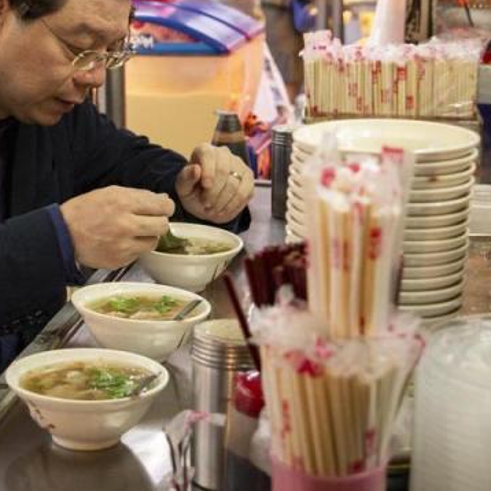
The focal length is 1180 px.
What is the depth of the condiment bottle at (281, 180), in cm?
277.5
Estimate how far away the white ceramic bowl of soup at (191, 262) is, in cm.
221.5
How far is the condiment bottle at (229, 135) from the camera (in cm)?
297.1
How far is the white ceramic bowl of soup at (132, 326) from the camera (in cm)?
196.0
